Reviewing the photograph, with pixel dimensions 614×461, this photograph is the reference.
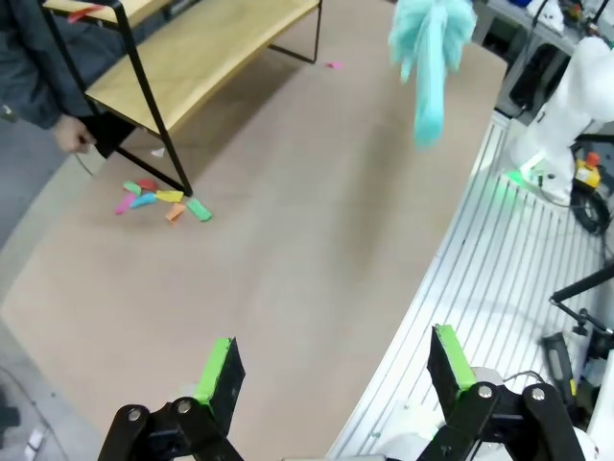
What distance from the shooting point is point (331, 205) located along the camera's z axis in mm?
571

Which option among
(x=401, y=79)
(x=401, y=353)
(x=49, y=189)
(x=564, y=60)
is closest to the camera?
(x=401, y=353)

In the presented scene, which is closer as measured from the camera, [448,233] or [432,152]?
[432,152]

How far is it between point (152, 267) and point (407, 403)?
502 mm

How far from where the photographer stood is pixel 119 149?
23.11 inches

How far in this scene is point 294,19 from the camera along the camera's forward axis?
524 mm

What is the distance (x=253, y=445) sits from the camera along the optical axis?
16.60 inches

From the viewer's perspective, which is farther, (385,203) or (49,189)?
(49,189)

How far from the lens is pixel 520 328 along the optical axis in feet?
2.12

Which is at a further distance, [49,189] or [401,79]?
[49,189]

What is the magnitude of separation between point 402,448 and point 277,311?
324mm

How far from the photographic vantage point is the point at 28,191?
56.44 inches

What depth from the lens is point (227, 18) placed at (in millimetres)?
518

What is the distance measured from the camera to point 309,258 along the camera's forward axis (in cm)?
53.2

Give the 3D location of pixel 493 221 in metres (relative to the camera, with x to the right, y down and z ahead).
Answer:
(0.435, -0.036, 0.750)

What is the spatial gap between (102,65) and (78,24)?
12.2 centimetres

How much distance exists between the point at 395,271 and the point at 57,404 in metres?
1.54

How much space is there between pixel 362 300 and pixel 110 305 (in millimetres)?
393

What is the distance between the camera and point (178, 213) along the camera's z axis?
0.54 m

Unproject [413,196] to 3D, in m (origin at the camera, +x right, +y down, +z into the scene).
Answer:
(0.181, -0.070, 0.589)

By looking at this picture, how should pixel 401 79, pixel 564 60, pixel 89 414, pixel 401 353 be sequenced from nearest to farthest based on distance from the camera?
pixel 89 414 → pixel 401 353 → pixel 401 79 → pixel 564 60

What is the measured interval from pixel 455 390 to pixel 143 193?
0.58 metres

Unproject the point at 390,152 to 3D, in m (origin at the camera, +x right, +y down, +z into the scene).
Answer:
(0.149, -0.156, 0.621)
